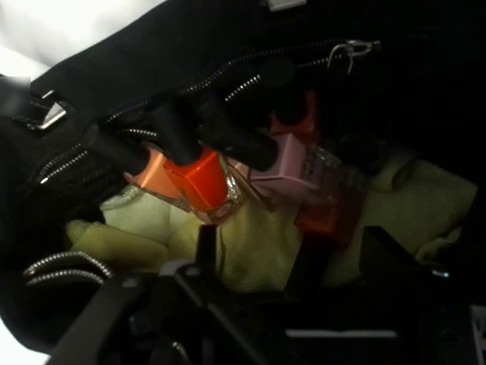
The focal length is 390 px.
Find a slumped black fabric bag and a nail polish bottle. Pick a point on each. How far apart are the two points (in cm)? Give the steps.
Slumped black fabric bag: pixel (442, 93), depth ≈ 18.2 cm
Nail polish bottle: pixel (294, 117), depth ≈ 20.1 cm
Offset in the image plane ≈ 6.6 cm
Depth offset = 20.1 − 18.2 = 1.9 cm
Distance = √(offset in the image plane² + depth offset²) = √(6.6² + 1.9²) = 6.9 cm
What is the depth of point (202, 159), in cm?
21.0
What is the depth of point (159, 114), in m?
0.197
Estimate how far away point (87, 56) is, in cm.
18.1
